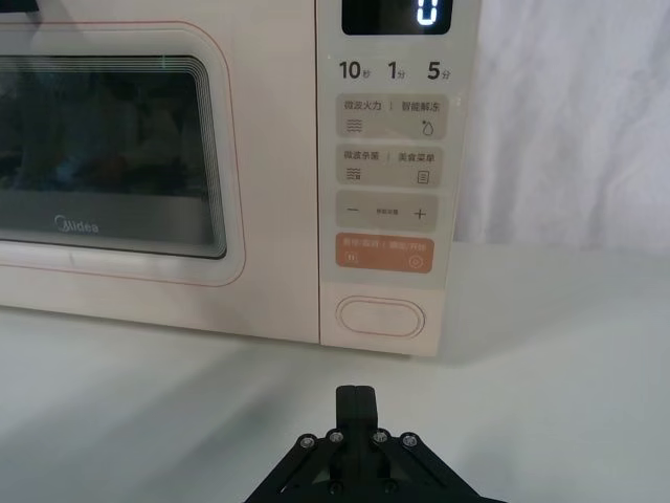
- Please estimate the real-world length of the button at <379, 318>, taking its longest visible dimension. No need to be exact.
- 0.06 m
